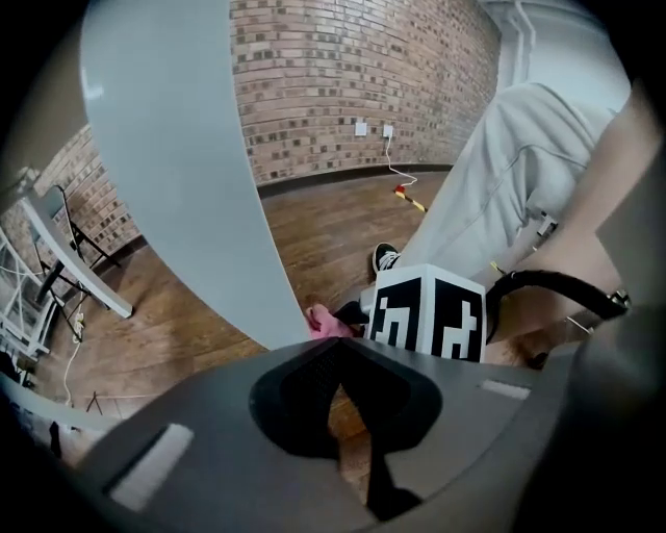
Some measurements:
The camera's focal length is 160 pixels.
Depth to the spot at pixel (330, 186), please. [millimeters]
~1081mm
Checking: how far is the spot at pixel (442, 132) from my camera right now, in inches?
~45.4in
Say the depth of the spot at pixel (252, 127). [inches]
~26.1in
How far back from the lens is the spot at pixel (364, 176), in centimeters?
~120.6cm
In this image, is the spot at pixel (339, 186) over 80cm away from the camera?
Yes
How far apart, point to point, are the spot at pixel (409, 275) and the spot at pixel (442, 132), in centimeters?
~200.2cm
